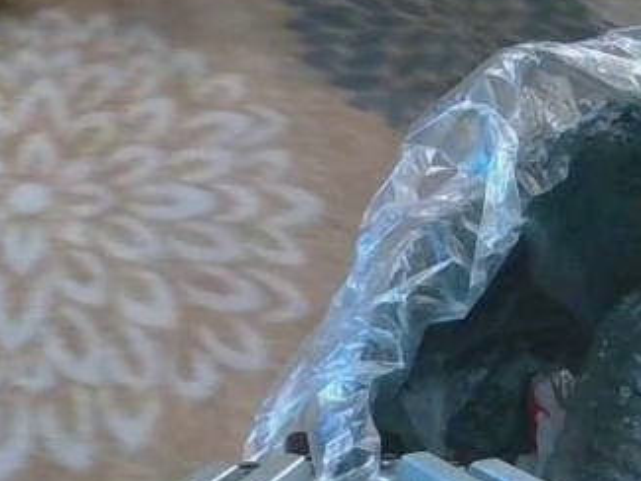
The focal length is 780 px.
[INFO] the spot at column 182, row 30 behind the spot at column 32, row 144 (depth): 0.12 meters
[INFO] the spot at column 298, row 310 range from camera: 0.59 meters
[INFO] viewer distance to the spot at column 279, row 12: 0.79 meters
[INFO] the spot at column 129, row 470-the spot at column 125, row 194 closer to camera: the spot at column 129, row 470
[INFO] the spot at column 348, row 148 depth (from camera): 0.70 meters
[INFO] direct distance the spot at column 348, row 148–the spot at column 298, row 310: 0.18 meters
